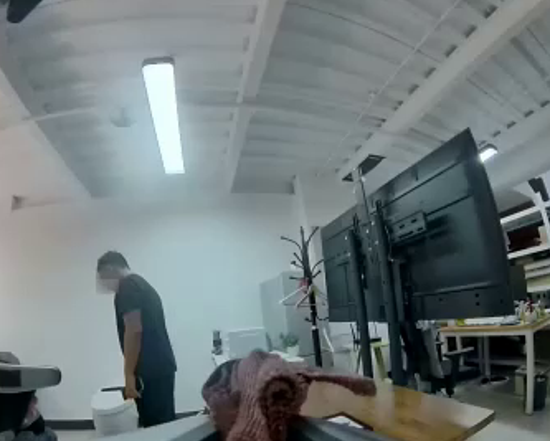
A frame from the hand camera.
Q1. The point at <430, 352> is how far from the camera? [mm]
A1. Roughly 1509 millimetres from the viewpoint.

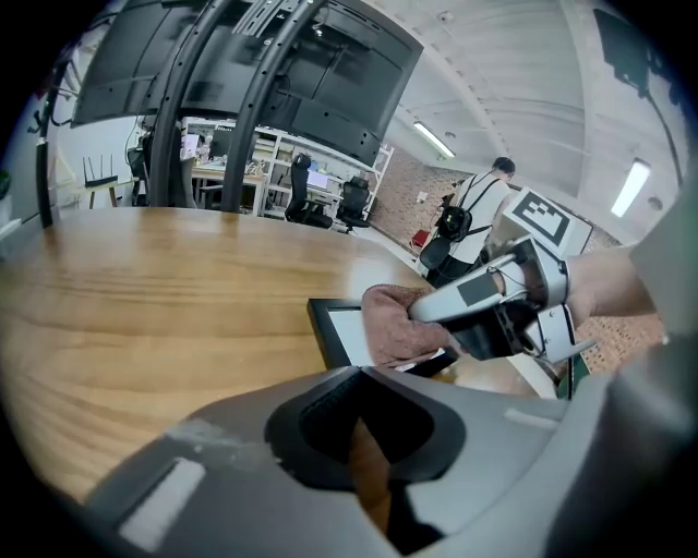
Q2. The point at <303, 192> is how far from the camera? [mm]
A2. Roughly 1780 millimetres from the viewpoint.

